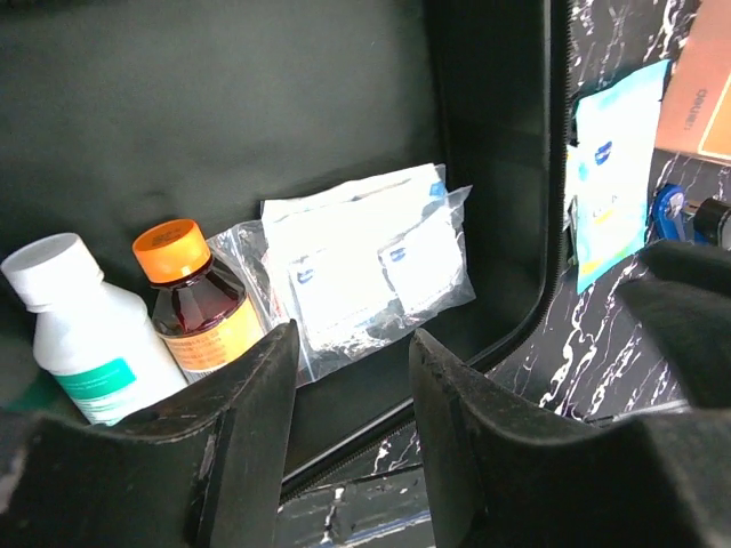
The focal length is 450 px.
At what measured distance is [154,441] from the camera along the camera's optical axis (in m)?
0.049

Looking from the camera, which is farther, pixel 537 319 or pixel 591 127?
pixel 591 127

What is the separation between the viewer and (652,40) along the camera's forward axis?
0.340 m

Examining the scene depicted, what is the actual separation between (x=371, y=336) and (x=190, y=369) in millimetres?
98

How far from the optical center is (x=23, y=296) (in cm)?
16.8

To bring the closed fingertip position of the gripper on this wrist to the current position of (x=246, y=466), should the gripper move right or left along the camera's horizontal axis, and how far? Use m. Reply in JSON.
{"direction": "left", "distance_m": 0.020}

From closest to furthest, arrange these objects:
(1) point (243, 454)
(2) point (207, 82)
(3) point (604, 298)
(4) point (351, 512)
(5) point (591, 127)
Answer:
(1) point (243, 454) → (2) point (207, 82) → (5) point (591, 127) → (4) point (351, 512) → (3) point (604, 298)

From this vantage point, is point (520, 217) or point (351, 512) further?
point (351, 512)

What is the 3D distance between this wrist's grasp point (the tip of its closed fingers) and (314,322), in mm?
89

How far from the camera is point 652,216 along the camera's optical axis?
0.439 metres

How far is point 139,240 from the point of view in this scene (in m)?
0.193

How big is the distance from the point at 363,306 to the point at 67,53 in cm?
17.1

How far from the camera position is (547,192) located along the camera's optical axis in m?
0.224

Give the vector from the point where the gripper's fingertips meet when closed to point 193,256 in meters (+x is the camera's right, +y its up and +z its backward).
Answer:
(-0.068, 0.028, -0.041)

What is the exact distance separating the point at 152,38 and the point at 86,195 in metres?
0.072

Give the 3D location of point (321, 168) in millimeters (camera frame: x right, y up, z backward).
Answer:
(-19, 58, -239)

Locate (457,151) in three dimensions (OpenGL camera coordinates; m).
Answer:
(0.060, 0.075, -0.266)

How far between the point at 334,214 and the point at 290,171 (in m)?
0.033

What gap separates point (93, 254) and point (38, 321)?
0.124 ft

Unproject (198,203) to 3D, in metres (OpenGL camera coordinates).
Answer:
(-0.077, 0.035, -0.215)

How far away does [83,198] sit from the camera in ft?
0.627

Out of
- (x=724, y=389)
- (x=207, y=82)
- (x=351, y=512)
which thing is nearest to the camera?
(x=724, y=389)

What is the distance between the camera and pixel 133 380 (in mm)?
188

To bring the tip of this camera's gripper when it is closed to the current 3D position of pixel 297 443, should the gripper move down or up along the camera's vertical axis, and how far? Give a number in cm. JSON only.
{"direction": "down", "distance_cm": 6.5}

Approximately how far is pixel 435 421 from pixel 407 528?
40.0 cm

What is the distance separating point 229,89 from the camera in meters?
0.203

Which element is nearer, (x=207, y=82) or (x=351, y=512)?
(x=207, y=82)
